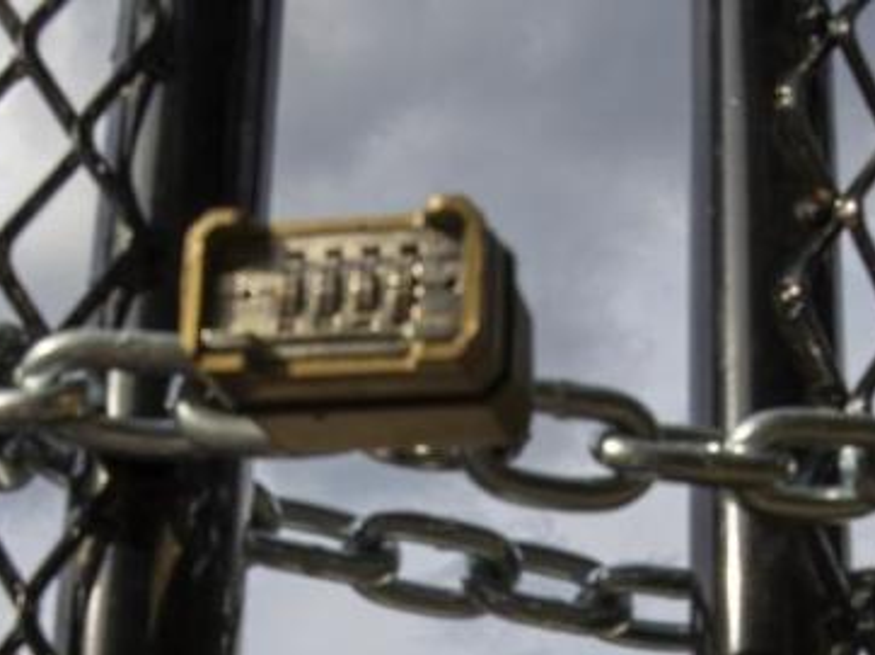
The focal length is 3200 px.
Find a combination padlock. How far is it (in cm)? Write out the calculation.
Pixel: (361, 329)
Edges: (182, 298), (530, 358)
Apparent span = √((530 − 182)² + (358 − 298)²) = 353 px
Actual span ≈ 7.0 cm
Depth = focal length × actual span / apparent span = 3200 × 7.0 / 353 = 63.5 cm
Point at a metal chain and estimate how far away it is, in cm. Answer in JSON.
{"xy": [622, 450], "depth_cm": 64.7}
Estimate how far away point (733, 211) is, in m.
0.67
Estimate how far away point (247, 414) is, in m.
0.64
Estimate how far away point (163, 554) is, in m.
0.65
